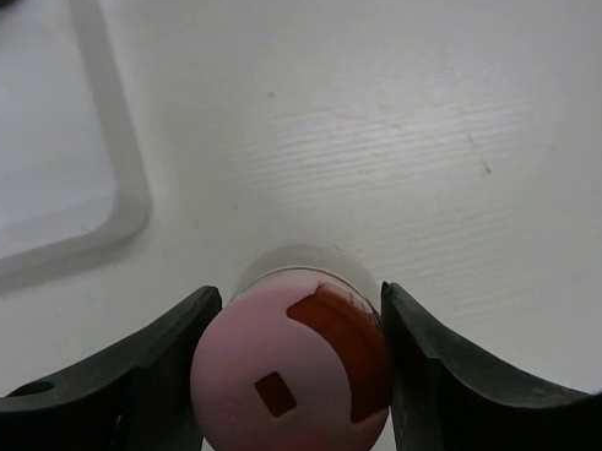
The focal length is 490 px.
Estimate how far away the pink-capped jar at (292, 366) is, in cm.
11.3
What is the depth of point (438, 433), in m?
0.078
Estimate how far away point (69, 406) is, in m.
0.062
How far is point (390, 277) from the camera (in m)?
0.252
